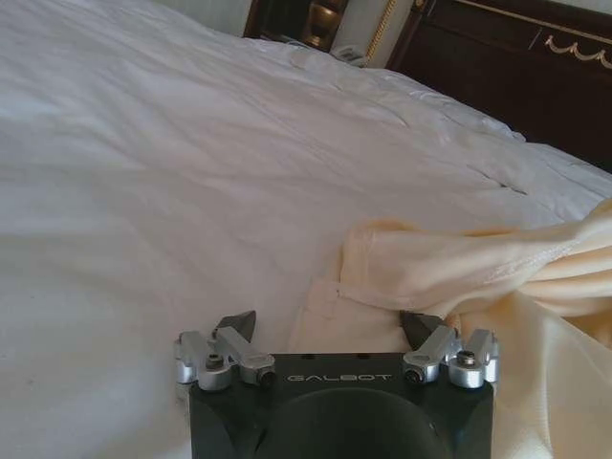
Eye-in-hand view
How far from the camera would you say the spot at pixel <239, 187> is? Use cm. ~34.6 cm
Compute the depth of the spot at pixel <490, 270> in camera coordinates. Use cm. ~24.7 cm
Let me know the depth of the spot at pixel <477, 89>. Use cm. ~191.1 cm
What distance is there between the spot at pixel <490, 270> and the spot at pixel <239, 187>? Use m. ~0.218 m
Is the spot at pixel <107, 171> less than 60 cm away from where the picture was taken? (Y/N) Y
